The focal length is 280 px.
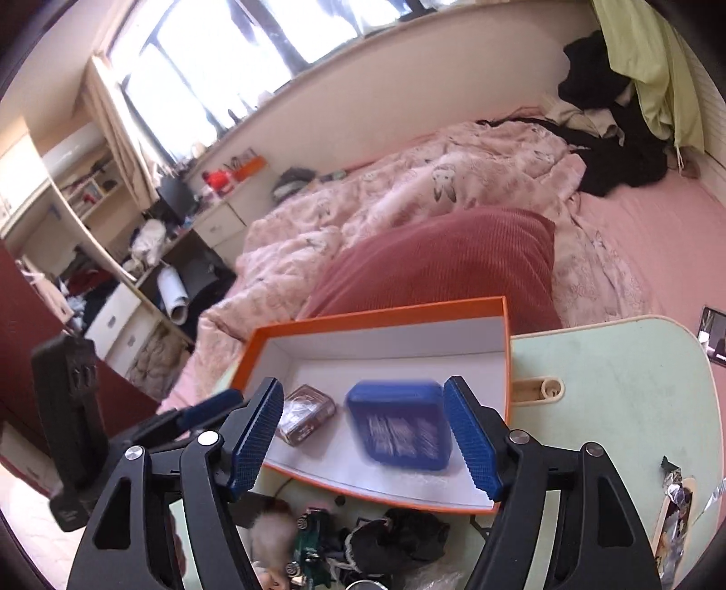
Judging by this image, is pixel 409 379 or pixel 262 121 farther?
pixel 262 121

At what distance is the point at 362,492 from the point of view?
18.1 centimetres

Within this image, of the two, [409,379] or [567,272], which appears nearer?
[409,379]

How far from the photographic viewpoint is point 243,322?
1.944 ft

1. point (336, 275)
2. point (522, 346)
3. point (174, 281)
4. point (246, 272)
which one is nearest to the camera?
point (522, 346)

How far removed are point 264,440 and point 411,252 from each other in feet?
0.77

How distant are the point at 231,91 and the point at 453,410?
1.78 m

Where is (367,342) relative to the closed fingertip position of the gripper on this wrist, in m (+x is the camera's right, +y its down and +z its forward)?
(0.002, -0.006, 0.116)

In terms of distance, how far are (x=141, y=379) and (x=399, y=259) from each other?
75.96 inches

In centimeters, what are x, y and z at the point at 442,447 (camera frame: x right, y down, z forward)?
(5.0, 8.8, 15.6)

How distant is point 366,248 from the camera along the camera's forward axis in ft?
1.13

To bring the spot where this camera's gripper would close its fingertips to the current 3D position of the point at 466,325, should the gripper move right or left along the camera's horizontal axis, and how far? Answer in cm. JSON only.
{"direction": "right", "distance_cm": 7.3}

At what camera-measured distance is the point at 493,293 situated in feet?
0.75

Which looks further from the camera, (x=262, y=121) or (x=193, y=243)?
(x=193, y=243)

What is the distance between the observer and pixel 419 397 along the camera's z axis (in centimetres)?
14.7

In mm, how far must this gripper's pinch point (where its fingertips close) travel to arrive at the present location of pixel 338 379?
143

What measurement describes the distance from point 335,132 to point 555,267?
3.873ft

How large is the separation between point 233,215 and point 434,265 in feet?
4.12

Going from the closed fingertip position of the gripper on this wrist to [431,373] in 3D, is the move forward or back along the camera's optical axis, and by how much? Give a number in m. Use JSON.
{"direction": "forward", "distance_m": 0.096}

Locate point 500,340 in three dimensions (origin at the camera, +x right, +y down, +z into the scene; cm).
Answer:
(10.2, 2.4, 19.1)

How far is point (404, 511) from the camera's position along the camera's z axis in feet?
0.46

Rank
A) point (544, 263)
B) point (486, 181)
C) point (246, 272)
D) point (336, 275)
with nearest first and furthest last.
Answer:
1. point (544, 263)
2. point (336, 275)
3. point (486, 181)
4. point (246, 272)

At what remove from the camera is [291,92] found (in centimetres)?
101.4

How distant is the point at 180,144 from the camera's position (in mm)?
1439

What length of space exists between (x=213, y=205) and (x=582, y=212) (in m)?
1.48

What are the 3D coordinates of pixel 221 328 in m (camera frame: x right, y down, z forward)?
(-0.326, 0.046, 0.579)

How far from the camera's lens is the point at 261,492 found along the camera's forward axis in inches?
8.81
